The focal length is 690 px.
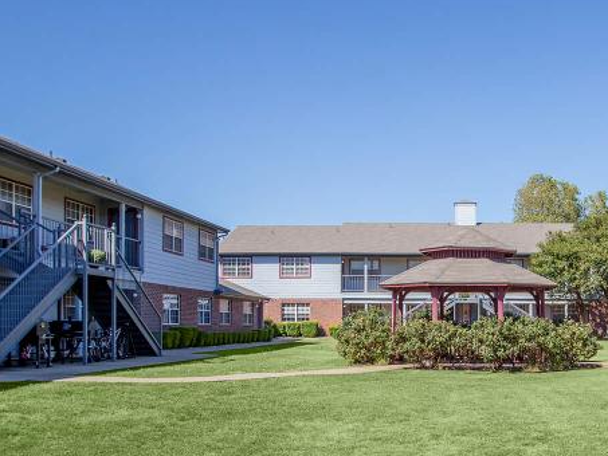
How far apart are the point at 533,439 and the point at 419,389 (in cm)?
505

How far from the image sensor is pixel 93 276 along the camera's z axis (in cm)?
2166

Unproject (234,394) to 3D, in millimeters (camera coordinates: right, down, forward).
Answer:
(-1122, 2890, 12057)

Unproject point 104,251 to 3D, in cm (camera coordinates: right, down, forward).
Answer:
(-544, 86, 2172)

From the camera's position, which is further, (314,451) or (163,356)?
(163,356)

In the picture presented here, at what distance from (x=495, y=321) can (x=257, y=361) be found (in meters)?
7.33

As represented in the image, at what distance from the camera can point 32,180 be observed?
988 inches

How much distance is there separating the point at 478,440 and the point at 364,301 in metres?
36.4

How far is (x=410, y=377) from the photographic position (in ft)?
48.6

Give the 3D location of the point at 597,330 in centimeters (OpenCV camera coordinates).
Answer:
(1736, 595, 3806)

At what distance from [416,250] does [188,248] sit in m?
14.9

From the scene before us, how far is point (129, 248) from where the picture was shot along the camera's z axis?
29.0 metres

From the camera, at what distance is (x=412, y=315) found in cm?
1918

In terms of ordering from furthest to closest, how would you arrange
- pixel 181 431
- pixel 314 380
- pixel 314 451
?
pixel 314 380
pixel 181 431
pixel 314 451

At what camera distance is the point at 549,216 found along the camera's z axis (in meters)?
69.4

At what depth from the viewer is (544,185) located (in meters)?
71.1

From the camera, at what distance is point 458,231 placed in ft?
143

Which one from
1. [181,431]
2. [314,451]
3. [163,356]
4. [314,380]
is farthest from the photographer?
[163,356]

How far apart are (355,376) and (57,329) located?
9.34 meters

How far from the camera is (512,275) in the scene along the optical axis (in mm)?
19224

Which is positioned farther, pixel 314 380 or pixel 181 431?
pixel 314 380

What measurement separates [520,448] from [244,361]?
46.2 feet

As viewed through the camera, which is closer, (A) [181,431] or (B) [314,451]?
(B) [314,451]
